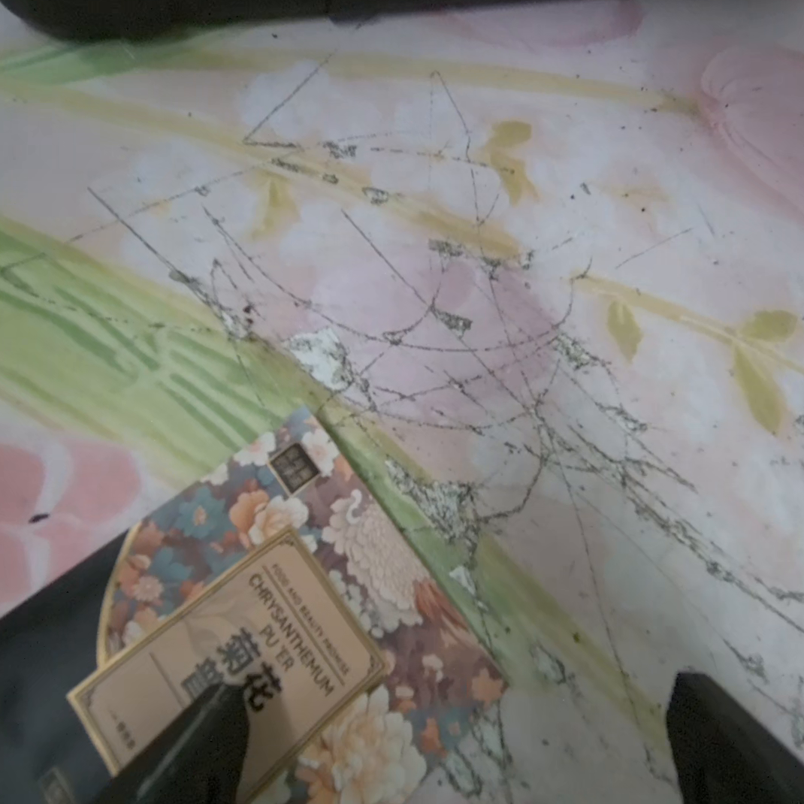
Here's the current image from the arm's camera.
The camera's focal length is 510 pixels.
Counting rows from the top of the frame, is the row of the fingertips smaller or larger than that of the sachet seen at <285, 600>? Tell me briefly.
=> The row number is larger for the fingertips.
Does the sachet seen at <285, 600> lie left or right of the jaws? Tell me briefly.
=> Left, judging by the image.
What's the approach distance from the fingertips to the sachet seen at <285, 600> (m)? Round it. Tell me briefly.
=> Around 0.02m forward.
